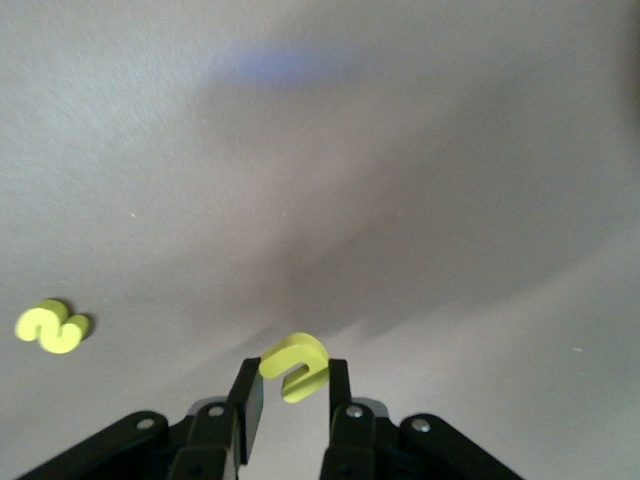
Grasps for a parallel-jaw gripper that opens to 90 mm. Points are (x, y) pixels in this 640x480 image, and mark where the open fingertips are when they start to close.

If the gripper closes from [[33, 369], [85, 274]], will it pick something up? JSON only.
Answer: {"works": true}

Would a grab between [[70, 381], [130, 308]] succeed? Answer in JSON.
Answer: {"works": false, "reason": "slips"}

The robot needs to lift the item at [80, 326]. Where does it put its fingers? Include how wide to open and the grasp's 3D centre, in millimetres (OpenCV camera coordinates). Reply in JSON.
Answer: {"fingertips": [[41, 356], [76, 288]], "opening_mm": 41, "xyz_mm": [-119, 37, 173]}

